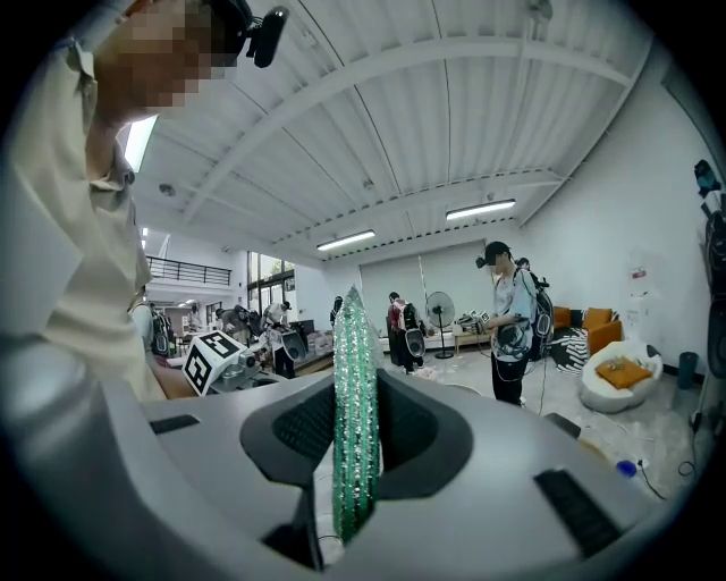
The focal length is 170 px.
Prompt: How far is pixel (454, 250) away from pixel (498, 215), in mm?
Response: Approximately 1384 millimeters.

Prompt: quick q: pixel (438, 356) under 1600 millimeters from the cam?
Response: no

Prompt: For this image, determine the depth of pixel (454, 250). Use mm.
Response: Close to 4075 millimeters.

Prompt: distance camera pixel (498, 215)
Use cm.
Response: The camera is 317.9 centimeters from pixel (498, 215).

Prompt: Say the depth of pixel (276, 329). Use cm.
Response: Close to 227.8 centimeters.

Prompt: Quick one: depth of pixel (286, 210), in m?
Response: Roughly 2.497 meters from the viewpoint.

